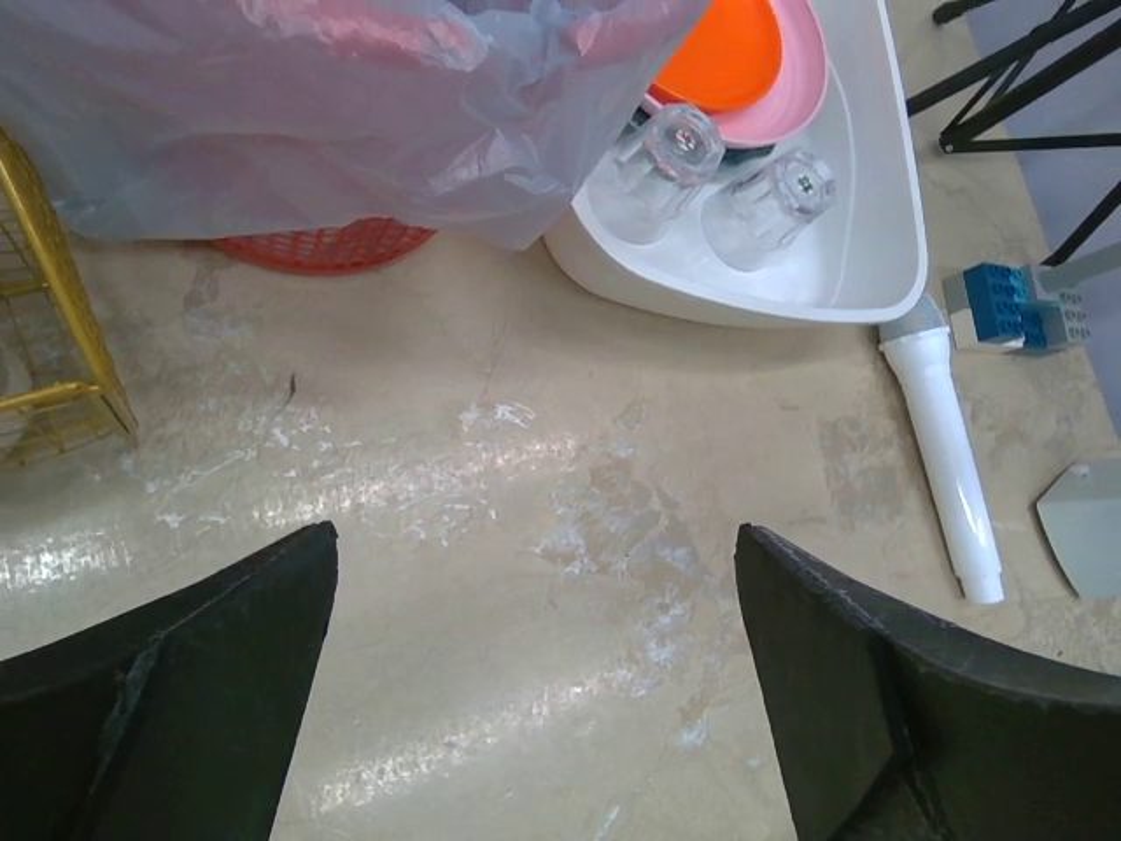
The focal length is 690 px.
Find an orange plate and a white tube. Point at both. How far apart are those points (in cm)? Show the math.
Orange plate: pixel (726, 65), depth: about 47.4 cm
White tube: pixel (920, 354), depth: about 50.0 cm
Gap across the image: about 24.9 cm
Depth gap = 50.0 - 47.4 = 2.6 cm
Straight-line distance = sqrt(gap across the image^2 + depth gap^2) = sqrt(24.9^2 + 2.6^2) = 25.0 cm
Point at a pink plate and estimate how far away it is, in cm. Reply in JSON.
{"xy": [783, 113], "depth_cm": 48.8}
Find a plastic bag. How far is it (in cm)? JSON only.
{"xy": [172, 118], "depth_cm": 17.4}
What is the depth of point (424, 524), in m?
0.354
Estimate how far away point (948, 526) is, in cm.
50.7
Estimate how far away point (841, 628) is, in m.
0.092
